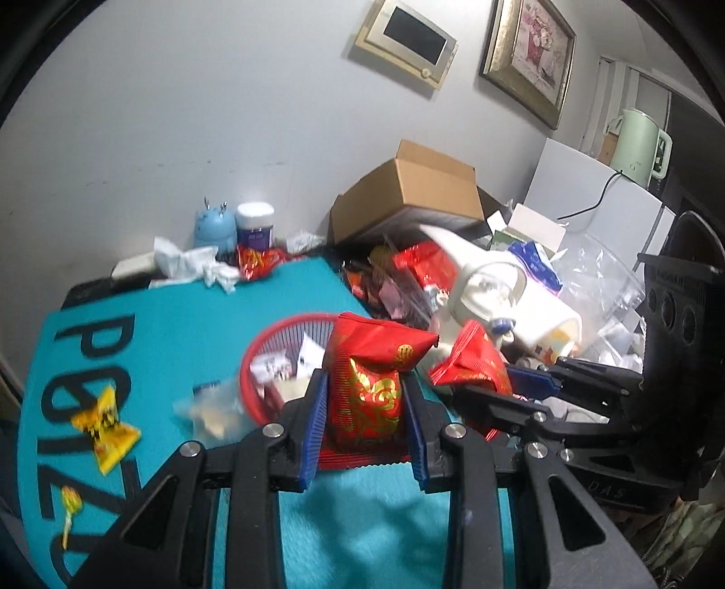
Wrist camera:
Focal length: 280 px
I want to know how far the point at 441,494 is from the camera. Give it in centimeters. About 23.9 centimetres
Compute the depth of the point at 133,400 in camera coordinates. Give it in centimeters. About 23.5 centimetres
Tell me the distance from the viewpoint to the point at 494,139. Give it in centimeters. About 67.0 centimetres
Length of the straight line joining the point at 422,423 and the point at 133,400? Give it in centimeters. About 33.6 centimetres
